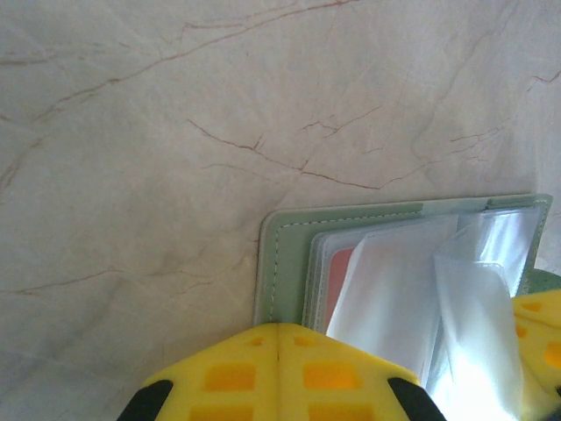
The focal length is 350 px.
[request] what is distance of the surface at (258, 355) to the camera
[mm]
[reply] Around 72 millimeters.
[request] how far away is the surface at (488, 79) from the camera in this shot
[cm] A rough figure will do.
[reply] It's 12 centimeters away.
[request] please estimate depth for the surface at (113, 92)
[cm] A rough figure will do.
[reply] 6 centimeters.
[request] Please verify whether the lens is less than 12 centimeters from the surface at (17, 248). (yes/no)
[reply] yes
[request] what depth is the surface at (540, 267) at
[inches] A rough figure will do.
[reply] Looks like 8 inches.
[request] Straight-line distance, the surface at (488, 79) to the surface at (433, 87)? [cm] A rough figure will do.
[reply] It comes to 3 centimeters.
